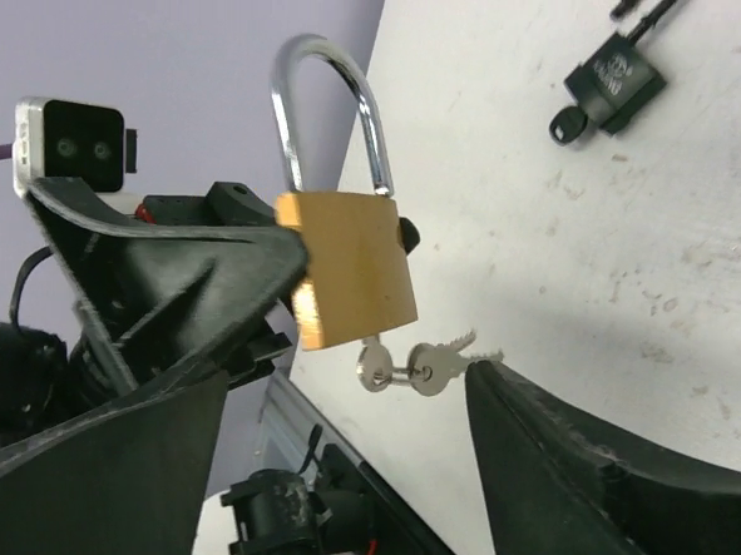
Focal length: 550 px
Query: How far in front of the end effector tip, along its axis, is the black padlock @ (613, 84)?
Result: 26.7cm
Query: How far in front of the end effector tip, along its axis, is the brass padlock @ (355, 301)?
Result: 3.6cm
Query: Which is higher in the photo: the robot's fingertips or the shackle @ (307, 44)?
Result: the shackle @ (307, 44)
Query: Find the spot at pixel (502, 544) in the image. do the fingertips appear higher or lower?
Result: higher
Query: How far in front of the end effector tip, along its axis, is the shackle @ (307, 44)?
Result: 10.1cm
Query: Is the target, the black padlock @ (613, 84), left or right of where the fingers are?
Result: right
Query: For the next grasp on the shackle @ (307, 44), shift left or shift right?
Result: left
